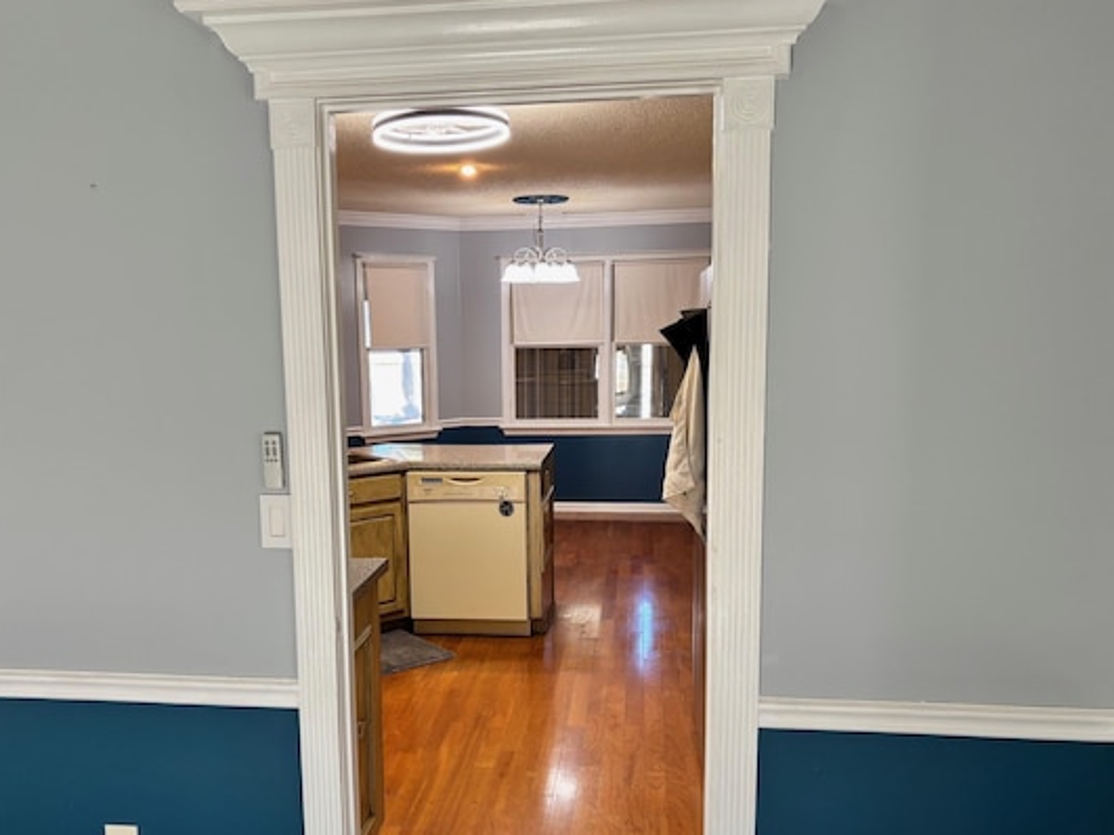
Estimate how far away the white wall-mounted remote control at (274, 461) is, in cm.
204.9
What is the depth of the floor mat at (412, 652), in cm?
471.5
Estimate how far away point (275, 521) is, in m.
2.072
